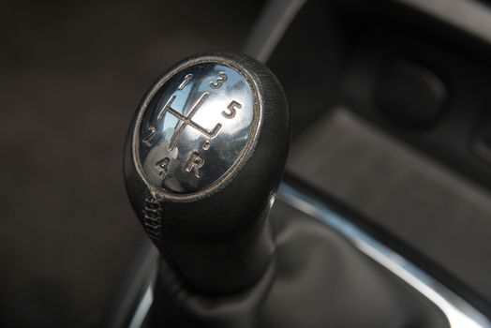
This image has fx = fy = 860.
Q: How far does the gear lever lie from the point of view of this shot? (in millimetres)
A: About 262 mm.
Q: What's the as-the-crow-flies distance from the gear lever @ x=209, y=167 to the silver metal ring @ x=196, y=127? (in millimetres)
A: About 13 mm.
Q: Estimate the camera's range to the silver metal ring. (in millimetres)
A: About 263 mm.
